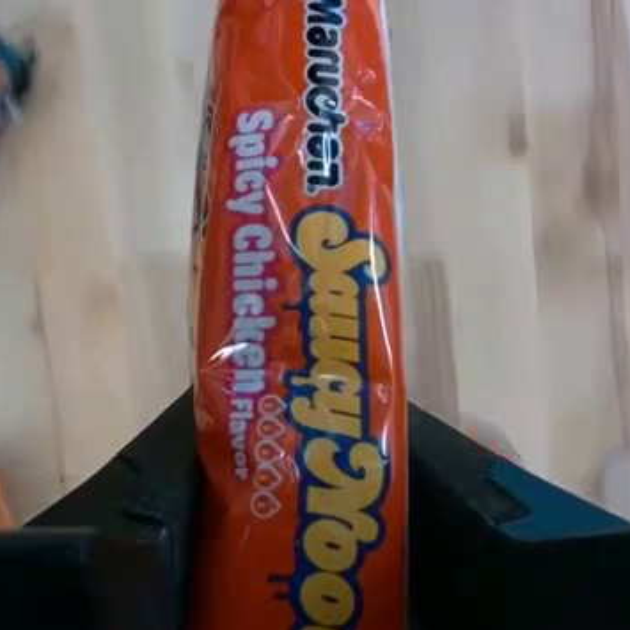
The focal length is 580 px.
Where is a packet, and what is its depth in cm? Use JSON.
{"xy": [295, 281], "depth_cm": 7.2}
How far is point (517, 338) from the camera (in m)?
0.298
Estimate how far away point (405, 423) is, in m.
0.070
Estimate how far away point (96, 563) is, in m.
0.040
